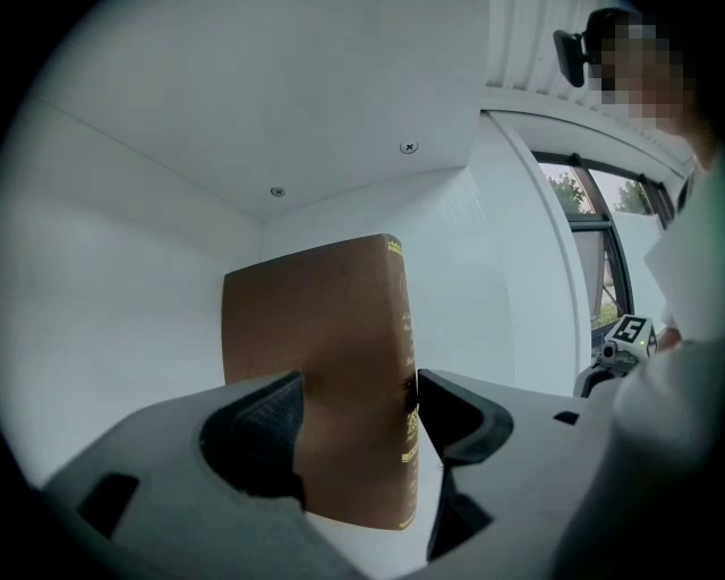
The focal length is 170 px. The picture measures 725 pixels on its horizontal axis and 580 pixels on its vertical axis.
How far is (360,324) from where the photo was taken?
8.3 cm

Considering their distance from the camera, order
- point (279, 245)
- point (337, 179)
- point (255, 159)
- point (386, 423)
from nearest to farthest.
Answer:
point (386, 423), point (255, 159), point (337, 179), point (279, 245)

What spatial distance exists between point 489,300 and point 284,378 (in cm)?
14.5

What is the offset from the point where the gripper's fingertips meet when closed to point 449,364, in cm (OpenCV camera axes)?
(5.7, 0.4, 0.6)

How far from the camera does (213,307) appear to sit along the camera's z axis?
0.390 ft

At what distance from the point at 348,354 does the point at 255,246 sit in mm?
165

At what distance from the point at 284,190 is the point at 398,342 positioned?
0.167m

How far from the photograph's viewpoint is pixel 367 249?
0.295ft

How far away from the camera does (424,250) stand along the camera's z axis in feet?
0.430

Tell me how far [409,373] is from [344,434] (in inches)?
1.86

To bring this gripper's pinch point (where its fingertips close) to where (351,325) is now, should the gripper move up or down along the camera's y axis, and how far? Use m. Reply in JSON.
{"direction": "up", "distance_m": 0.035}

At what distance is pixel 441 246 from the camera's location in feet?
0.420

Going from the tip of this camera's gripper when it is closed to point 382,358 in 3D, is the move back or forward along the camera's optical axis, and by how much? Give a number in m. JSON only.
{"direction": "back", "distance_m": 0.031}

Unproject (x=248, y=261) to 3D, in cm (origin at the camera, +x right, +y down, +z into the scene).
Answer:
(-12.1, -3.0, 16.0)

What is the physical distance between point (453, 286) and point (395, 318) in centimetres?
6.9

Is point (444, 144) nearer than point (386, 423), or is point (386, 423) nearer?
point (386, 423)

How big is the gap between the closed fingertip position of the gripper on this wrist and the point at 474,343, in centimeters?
7.7

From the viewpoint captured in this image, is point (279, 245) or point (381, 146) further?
point (279, 245)

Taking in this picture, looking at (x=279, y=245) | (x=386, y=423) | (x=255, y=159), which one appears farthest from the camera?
(x=279, y=245)

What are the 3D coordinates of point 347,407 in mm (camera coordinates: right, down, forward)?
(-8, 60, 76)

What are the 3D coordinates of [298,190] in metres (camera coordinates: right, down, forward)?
(-0.063, -0.097, 0.148)

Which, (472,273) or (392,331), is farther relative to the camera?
(472,273)

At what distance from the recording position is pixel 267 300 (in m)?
0.094

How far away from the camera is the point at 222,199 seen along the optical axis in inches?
5.07

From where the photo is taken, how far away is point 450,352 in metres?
0.117

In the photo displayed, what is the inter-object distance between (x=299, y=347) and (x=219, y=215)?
0.493 feet

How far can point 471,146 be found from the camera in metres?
0.104
